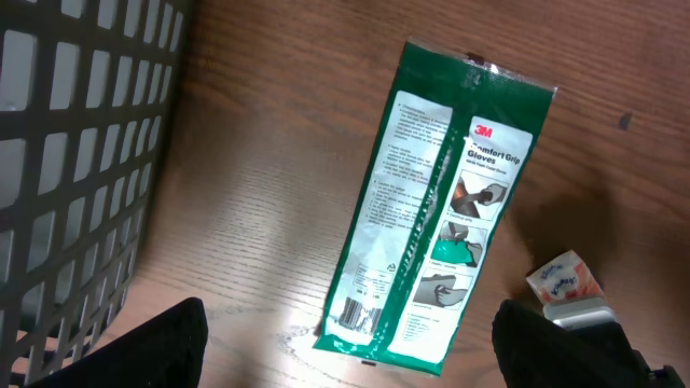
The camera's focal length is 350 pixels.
Hit the gray basket @ <90, 50> from its right side, as seen in the image: would it move toward the picture's middle?
A: no
B: yes
=> A
On a centred gripper, which side is a bumper pad against the gray basket @ <90, 50> least needed, left or right?
A: left
B: right
=> B
